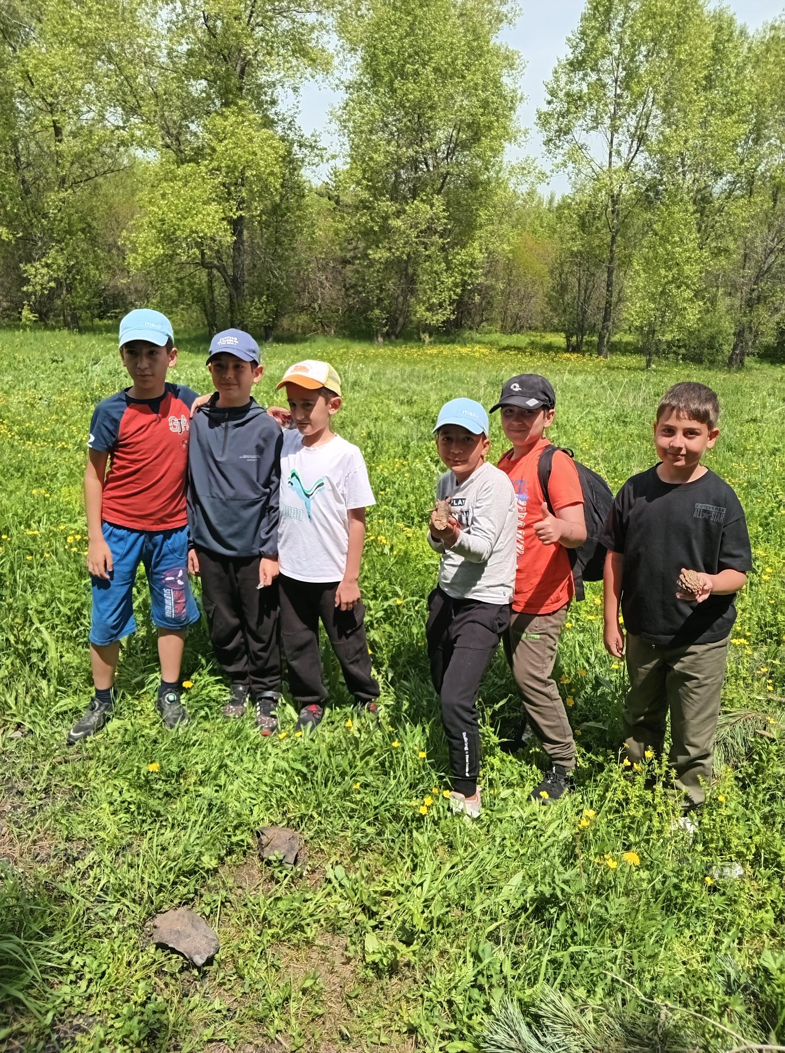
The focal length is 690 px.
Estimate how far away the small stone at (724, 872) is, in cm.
269.7
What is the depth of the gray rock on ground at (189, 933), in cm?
244.1
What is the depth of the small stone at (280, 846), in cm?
284.4
